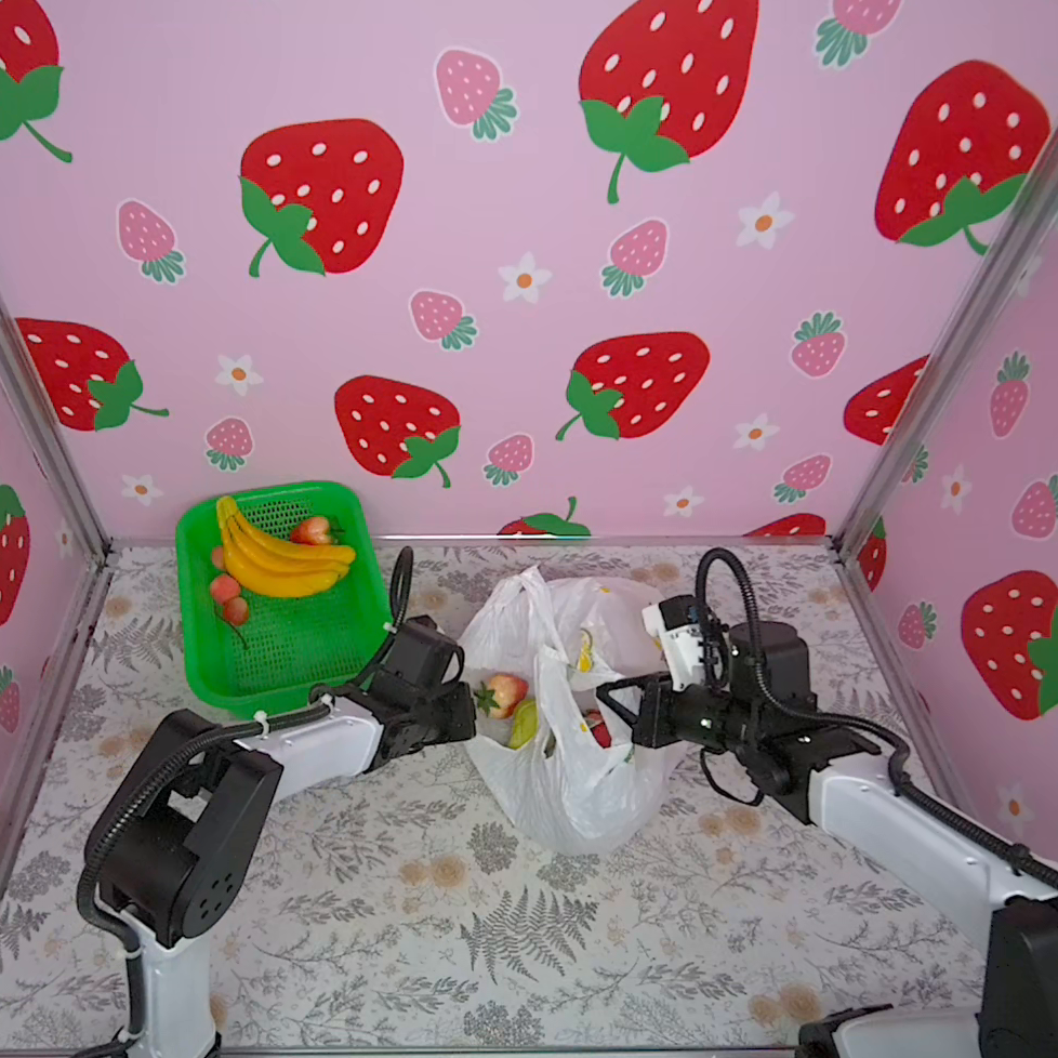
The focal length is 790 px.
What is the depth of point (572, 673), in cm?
89.5
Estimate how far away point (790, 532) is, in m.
1.279
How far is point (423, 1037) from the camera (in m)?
0.798
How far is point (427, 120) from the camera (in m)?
0.825
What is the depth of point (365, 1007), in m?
0.818
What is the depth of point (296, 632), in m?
1.125
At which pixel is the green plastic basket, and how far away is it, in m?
(280, 599), 1.146 m
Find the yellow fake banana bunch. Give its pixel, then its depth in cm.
(264, 561), 116.7 cm
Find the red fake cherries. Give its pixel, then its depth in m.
(230, 608), 1.121 m
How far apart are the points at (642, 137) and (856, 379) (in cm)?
45.5
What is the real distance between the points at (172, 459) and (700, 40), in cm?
81.6
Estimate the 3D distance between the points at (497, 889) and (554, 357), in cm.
67.1
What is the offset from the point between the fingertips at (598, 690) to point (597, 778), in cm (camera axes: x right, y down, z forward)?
-0.8, 8.9, -3.3
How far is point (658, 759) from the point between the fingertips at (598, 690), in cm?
10.1
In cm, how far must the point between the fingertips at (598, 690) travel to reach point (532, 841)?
20.0
